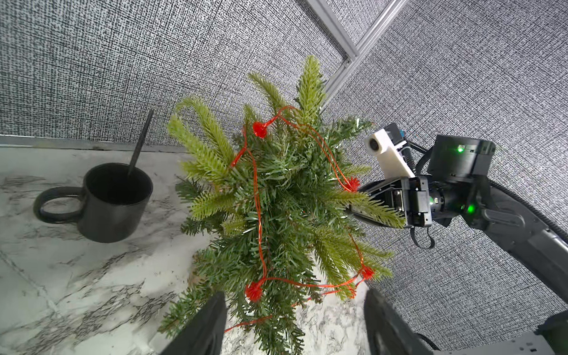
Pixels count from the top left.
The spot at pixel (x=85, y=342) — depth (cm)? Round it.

roughly 26 centimeters

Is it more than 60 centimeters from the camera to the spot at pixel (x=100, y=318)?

no

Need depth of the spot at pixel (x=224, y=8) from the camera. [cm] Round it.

roughly 43 centimeters

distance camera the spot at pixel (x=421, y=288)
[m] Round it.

roughly 0.67 meters

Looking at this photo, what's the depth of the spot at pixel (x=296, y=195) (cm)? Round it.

roughly 24 centimeters

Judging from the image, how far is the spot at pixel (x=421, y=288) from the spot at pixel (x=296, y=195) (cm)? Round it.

roughly 71 centimeters

